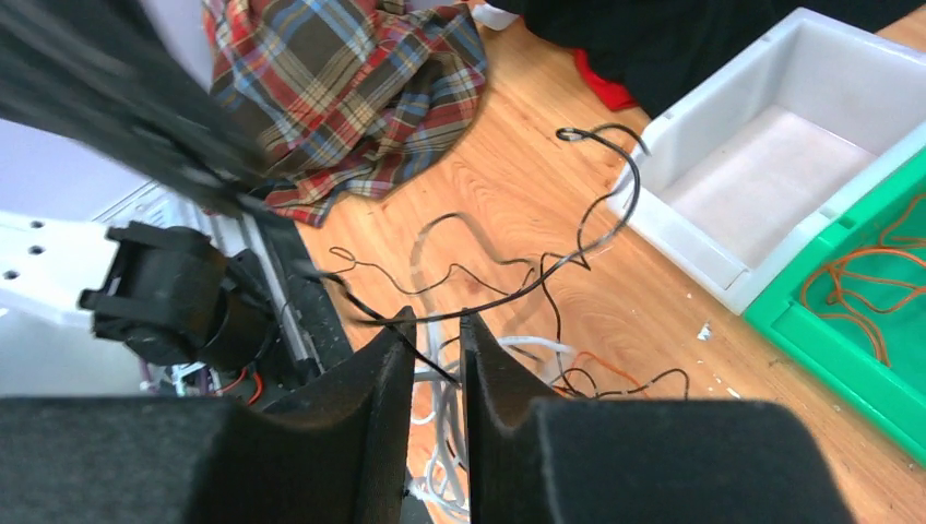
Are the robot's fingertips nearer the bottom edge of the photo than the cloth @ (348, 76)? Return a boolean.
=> true
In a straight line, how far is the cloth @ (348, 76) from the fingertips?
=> 34.4 cm
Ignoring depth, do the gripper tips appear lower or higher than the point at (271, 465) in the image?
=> higher
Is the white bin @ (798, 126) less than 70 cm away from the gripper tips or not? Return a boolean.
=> true
